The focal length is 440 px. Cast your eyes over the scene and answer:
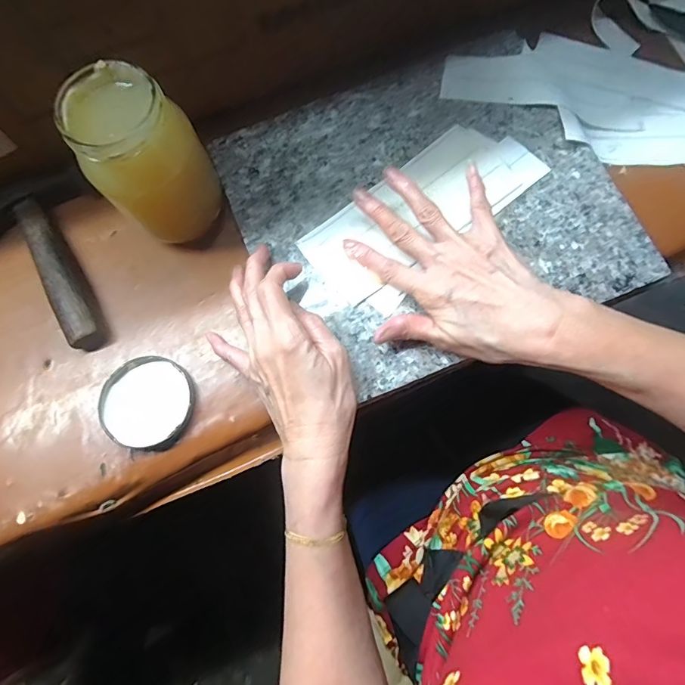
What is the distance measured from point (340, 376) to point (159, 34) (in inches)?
11.60

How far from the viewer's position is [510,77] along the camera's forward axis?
38.8 cm

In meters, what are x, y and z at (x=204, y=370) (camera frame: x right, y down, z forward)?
(-0.113, 0.023, 0.362)

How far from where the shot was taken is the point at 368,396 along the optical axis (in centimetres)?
33.3

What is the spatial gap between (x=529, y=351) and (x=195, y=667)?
3.123 ft

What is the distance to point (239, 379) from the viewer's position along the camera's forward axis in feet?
1.171

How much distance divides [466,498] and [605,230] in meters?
0.262

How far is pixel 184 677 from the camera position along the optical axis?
2.789ft

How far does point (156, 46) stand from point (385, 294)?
0.856 feet

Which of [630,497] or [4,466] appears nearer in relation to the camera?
[630,497]

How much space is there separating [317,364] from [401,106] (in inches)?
9.89

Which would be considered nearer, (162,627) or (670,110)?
(670,110)

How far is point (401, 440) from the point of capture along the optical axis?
0.545 m

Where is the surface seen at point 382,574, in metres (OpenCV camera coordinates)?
(0.041, 0.236, 0.448)

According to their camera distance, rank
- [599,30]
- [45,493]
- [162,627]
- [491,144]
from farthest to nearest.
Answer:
1. [162,627]
2. [599,30]
3. [491,144]
4. [45,493]

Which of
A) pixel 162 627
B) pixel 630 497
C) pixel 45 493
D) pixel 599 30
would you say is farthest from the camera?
pixel 162 627

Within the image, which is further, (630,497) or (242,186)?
(242,186)

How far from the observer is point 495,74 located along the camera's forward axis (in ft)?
1.279

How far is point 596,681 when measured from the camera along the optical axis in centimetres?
17.7

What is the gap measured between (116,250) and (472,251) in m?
0.301

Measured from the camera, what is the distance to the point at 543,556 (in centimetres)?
27.9

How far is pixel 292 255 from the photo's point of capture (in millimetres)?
362

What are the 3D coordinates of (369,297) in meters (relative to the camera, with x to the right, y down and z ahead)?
(0.021, -0.036, 0.349)
